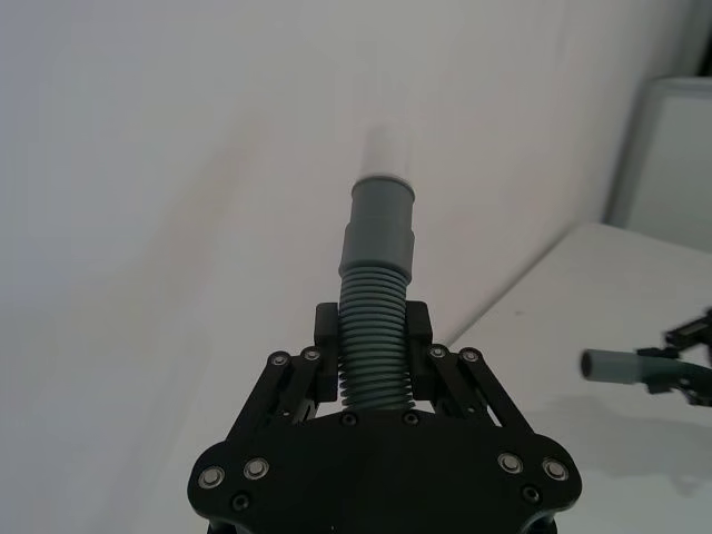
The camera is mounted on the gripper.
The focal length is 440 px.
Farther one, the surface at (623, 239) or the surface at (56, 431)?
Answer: the surface at (623, 239)
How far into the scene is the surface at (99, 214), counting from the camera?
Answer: 204 millimetres
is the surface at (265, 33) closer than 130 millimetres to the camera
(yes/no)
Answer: no
